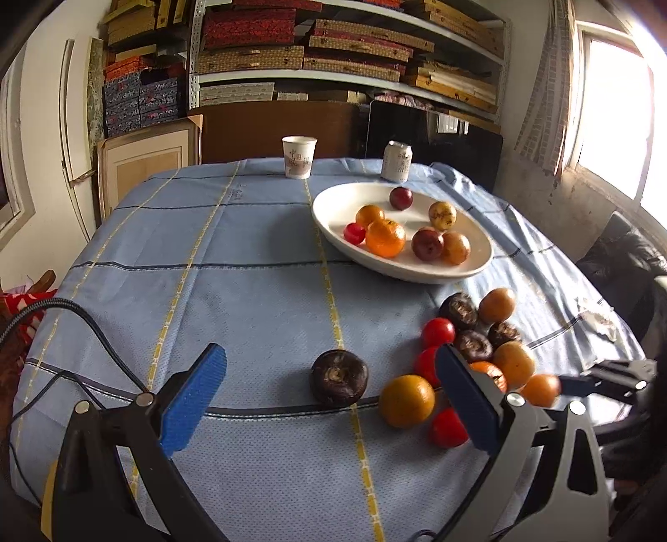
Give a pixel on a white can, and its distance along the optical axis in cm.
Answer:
[396, 161], 52.4 cm

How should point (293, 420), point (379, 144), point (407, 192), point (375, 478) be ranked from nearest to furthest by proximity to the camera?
point (375, 478)
point (293, 420)
point (407, 192)
point (379, 144)

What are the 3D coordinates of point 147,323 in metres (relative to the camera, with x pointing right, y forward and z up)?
(-0.172, 0.194, -0.046)

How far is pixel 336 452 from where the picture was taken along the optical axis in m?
0.138

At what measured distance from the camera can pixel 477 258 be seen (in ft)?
0.970

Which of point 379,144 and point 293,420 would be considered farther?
point 379,144

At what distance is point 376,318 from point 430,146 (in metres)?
1.362

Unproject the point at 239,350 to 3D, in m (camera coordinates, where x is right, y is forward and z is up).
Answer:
(-0.073, 0.193, -0.062)

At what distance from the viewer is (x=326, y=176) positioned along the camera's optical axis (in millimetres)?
541

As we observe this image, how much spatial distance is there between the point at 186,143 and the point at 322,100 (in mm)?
757

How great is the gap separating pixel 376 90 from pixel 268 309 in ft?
4.837

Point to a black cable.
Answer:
[98, 332]

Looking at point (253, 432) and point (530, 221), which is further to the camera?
point (530, 221)

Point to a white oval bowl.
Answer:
(479,266)

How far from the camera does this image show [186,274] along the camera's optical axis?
252 mm

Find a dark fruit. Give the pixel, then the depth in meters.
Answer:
(339, 377), 0.164 meters

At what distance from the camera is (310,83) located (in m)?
1.127

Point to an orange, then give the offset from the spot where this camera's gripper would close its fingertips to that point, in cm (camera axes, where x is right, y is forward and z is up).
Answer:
(405,400), offset (4.8, 1.2, -4.4)

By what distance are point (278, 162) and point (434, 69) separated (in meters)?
1.316

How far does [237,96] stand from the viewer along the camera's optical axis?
3.335 feet

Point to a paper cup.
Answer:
(299, 158)

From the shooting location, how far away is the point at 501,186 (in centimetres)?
141.5

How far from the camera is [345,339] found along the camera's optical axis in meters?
0.213
